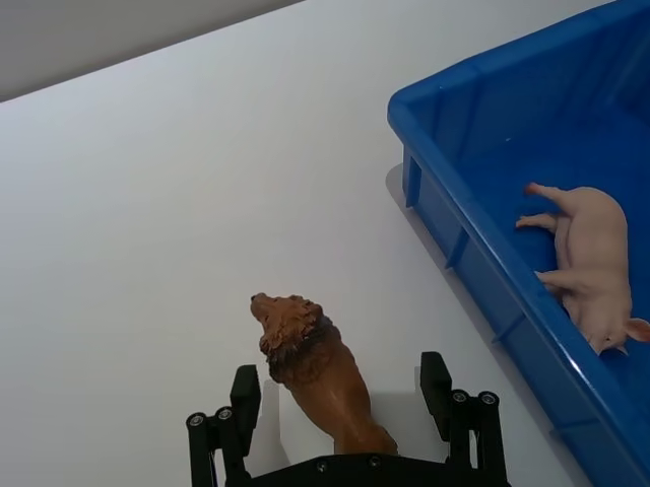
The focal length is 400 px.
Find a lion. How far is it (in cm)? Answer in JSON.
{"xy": [320, 370], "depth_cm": 15.2}
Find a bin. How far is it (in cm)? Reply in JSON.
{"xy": [488, 294], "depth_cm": 19.3}
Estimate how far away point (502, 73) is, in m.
0.203
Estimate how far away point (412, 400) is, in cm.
19.8
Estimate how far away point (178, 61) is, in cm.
33.6
